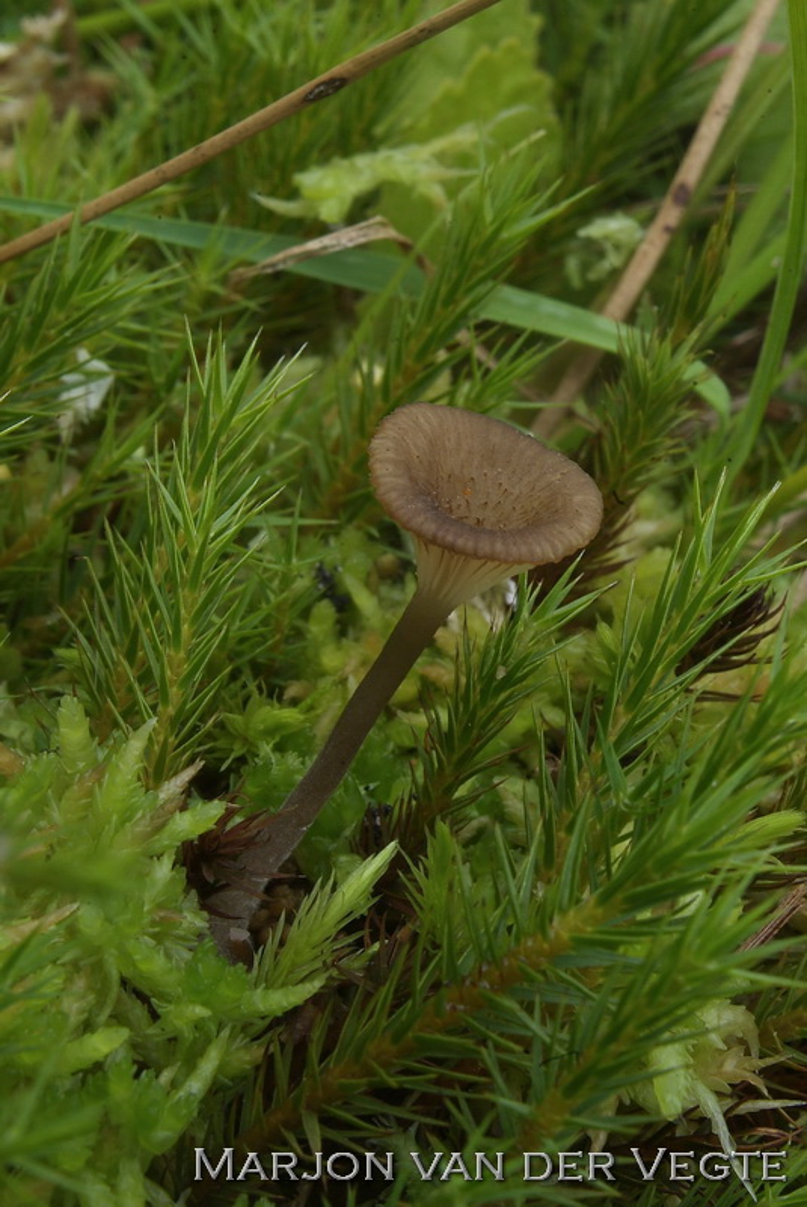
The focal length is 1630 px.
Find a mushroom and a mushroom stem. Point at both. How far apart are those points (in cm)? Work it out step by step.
Mushroom: pixel (459, 557), depth ≈ 12.5 cm
Mushroom stem: pixel (323, 770), depth ≈ 13.2 cm
Difference in the image plane ≈ 2.0 cm
Depth difference = 13.2 − 12.5 = 0.7 cm
Straight-line distance = √(difference in the image plane² + depth difference²) = √(2.0² + 0.7²) = 2.1 cm
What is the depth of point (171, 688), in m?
0.126
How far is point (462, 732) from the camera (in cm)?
13.0
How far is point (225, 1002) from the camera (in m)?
0.119
